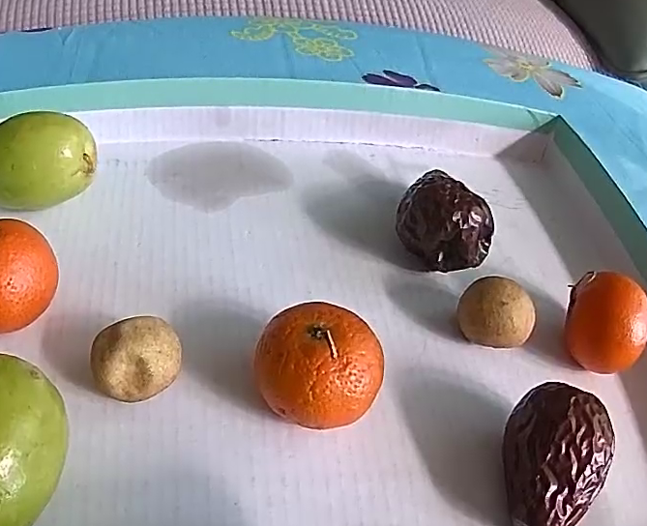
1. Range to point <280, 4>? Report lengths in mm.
The camera is 452 mm from point <280, 4>.
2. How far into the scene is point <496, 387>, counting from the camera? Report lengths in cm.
It's 19.4 cm away.
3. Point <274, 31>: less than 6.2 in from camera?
nope
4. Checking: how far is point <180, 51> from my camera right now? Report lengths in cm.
That's 33.9 cm.
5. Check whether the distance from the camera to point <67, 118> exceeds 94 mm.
yep
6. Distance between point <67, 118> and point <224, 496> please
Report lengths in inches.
Somewhere around 6.0 in.
